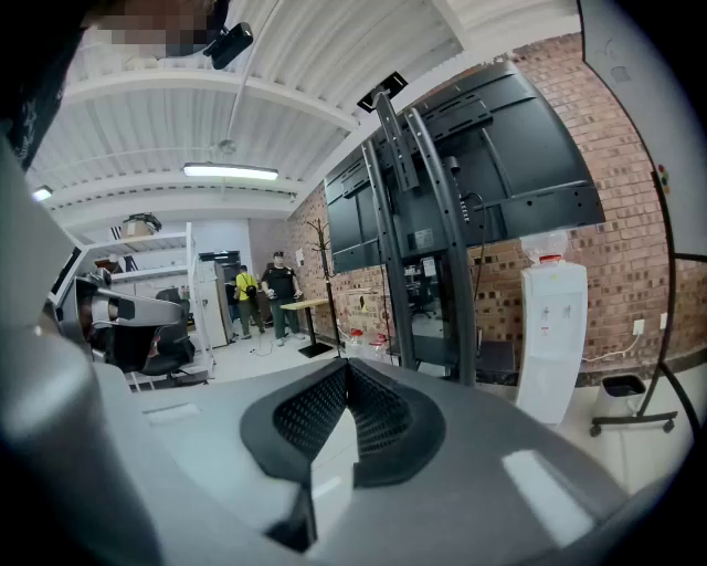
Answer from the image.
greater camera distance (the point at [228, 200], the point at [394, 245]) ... The point at [228, 200].
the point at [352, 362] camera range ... 0.1 metres.
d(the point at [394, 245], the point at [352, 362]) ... 0.5 metres.
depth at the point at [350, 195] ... 0.8 metres.
